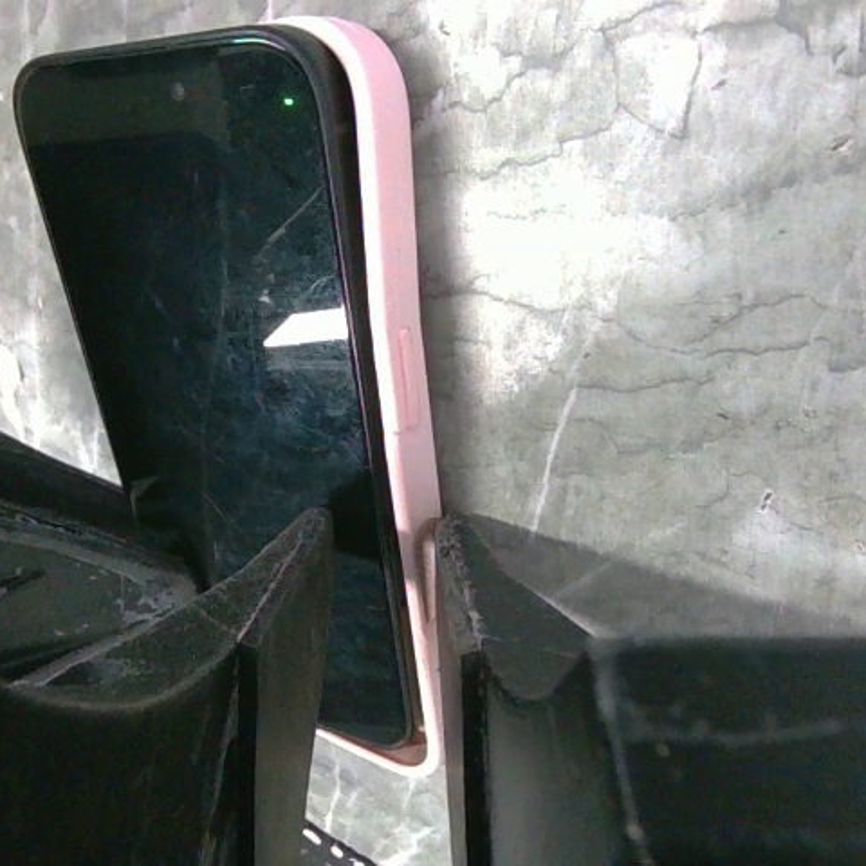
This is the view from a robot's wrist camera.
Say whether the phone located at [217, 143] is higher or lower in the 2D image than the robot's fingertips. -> Higher.
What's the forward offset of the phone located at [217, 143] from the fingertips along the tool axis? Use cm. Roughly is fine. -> 3 cm.
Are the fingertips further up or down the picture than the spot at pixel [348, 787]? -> Up.
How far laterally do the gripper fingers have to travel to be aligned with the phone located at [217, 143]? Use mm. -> Left 26 mm.
